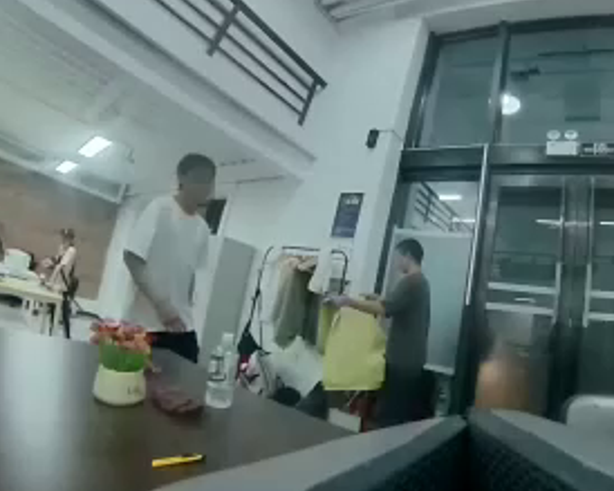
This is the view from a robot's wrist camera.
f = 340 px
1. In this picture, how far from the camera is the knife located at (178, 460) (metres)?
The knife located at (178, 460) sits about 0.60 m away.
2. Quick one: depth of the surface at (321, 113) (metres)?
That's 3.99 m.
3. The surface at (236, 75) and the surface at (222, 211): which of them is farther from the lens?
The surface at (222, 211) lies farther out.
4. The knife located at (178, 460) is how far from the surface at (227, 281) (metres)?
Approximately 3.27 m.
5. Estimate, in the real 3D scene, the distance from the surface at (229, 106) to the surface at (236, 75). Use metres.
0.34 m
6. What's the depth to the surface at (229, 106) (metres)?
The camera is 3.11 m from the surface at (229, 106).
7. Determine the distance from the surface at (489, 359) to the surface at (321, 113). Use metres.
Close to 3.25 m.
